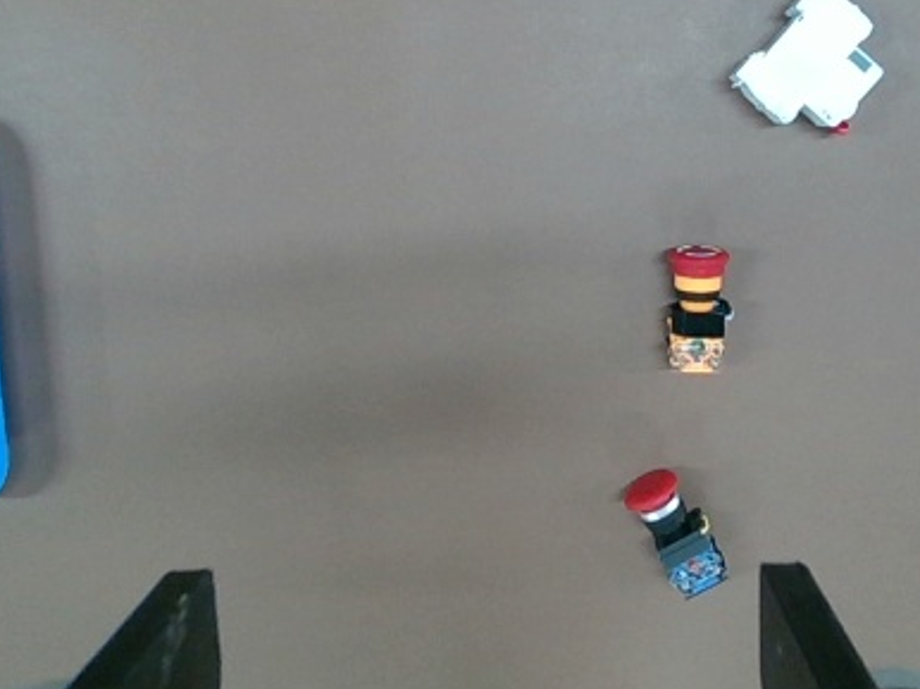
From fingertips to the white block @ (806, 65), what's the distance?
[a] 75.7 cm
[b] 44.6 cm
b
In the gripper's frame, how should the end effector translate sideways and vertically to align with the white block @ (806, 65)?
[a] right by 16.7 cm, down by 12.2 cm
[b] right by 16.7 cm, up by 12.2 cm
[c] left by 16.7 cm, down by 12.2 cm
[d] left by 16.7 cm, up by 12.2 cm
b
